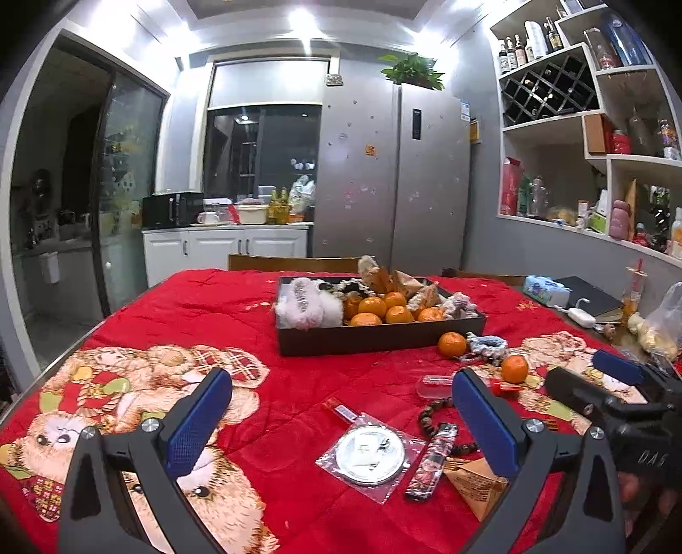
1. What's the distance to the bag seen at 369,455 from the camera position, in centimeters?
I'd estimate 17.4 cm.
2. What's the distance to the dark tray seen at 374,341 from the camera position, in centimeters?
I'd estimate 33.1 cm.
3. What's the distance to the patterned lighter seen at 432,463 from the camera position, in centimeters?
I'd estimate 15.8 cm.
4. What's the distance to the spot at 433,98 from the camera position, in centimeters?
I'd estimate 116.0 cm.
